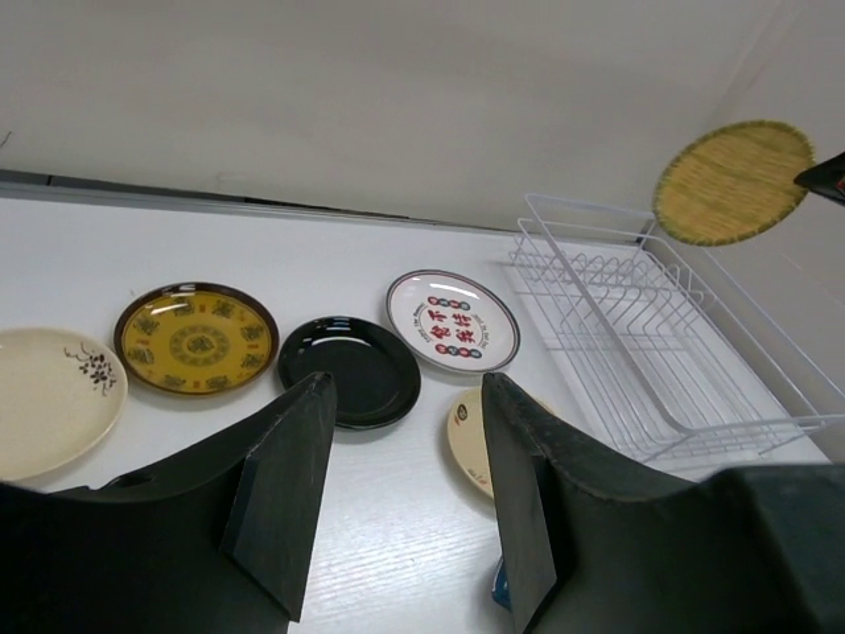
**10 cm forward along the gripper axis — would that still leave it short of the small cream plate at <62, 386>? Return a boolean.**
True

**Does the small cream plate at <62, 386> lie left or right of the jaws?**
Left

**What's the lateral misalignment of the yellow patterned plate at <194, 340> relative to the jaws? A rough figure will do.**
Left by 22 cm

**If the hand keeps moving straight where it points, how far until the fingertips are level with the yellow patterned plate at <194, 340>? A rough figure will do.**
23 cm

